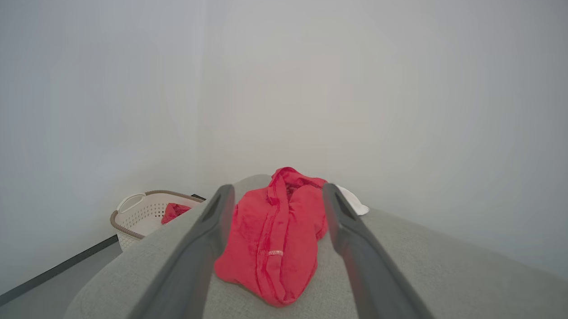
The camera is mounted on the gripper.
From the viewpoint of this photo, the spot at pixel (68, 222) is 57.7 centimetres away.
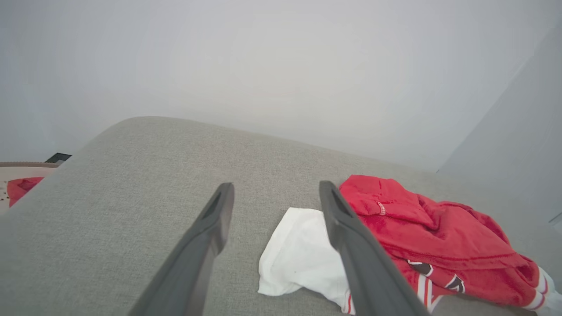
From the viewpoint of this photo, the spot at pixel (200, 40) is 52.7 centimetres away.
